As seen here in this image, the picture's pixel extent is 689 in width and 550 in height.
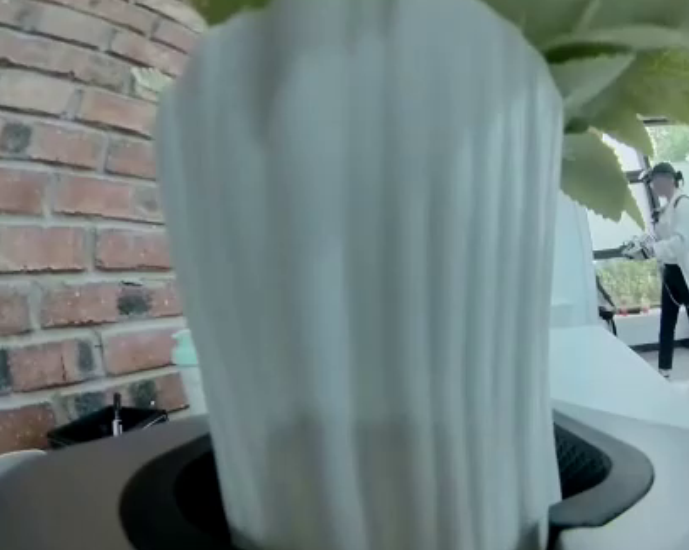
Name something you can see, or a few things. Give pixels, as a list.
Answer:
- white ribbed vase (381, 313)

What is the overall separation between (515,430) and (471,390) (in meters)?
0.021

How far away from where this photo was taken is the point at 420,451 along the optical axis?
0.059 meters

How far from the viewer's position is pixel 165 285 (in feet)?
1.048

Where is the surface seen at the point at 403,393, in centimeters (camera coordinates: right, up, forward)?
(1.5, -3.1, 6.1)

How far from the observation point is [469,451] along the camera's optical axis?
57mm

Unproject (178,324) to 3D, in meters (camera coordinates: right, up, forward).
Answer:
(-0.226, -0.063, 0.327)

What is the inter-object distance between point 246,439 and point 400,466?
0.144 ft

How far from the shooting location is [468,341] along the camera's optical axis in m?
0.061

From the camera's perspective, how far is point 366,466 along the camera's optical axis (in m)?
0.060

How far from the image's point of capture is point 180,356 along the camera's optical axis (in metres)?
0.220

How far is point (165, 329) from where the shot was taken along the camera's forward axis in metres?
0.312

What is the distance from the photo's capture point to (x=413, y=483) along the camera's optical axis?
58 millimetres
